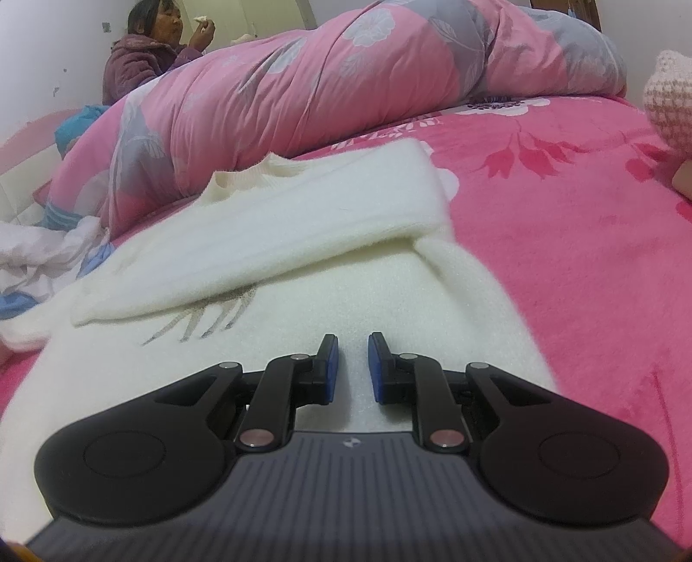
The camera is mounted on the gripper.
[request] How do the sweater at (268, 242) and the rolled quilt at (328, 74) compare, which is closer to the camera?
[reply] the sweater
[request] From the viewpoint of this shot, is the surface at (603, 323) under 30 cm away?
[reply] yes
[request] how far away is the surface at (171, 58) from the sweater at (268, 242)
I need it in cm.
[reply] about 94.4 cm
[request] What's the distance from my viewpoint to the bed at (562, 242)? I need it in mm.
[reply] about 180 mm
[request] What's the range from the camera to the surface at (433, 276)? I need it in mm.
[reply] about 179 mm
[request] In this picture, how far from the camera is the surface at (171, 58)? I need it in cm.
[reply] about 73.2 cm
